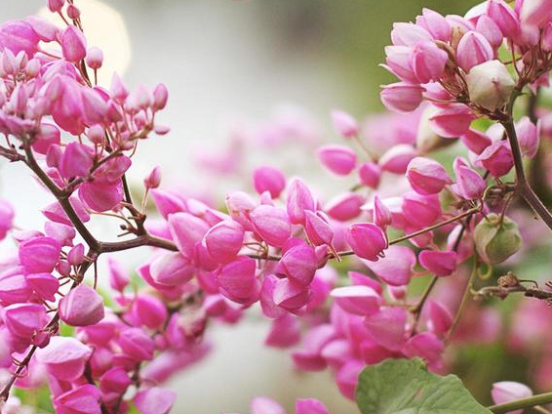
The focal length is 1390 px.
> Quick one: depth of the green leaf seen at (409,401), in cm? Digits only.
43.0
